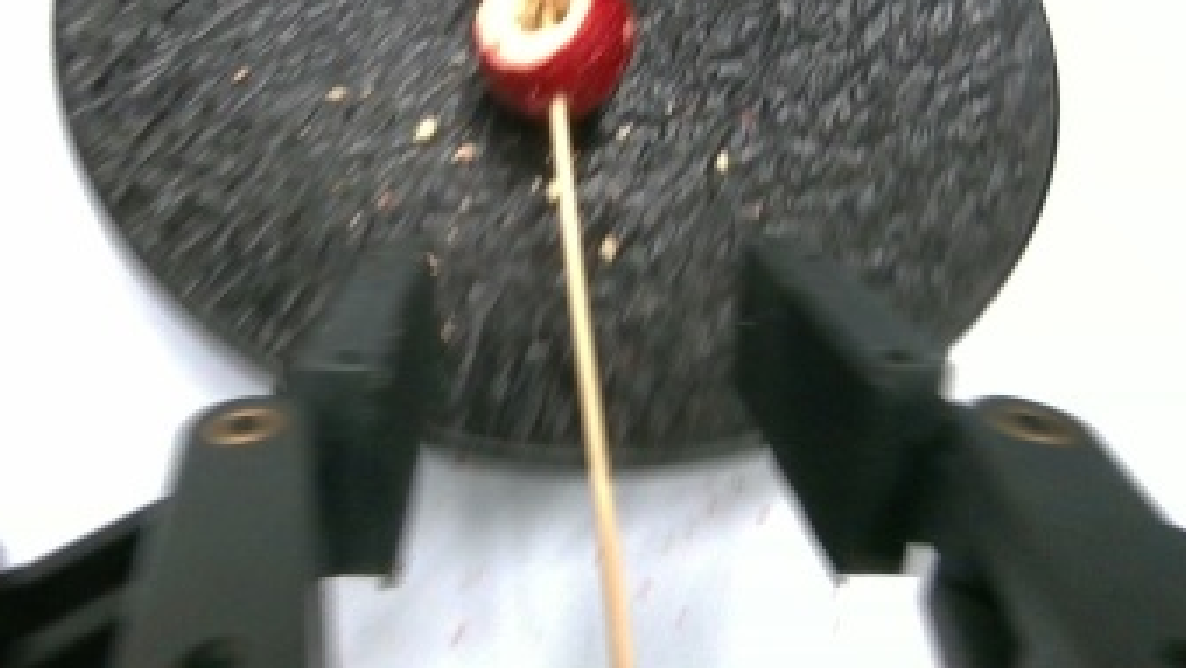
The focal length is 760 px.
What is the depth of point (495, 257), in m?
0.143
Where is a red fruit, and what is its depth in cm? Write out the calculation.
Pixel: (554, 26)
Edges: (485, 4), (619, 71)
Apparent span = sqrt((619 - 485)^2 + (71 - 4)^2) = 150 px
True span ≈ 2.9 cm
Distance = focal length * true span / apparent span = 760 * 2.9 / 150 = 14.7 cm
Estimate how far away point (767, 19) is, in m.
0.176
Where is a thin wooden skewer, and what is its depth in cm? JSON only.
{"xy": [575, 285], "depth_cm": 13.3}
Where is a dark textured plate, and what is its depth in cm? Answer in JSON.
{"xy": [844, 64], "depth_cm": 16.9}
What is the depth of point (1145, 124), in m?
0.184
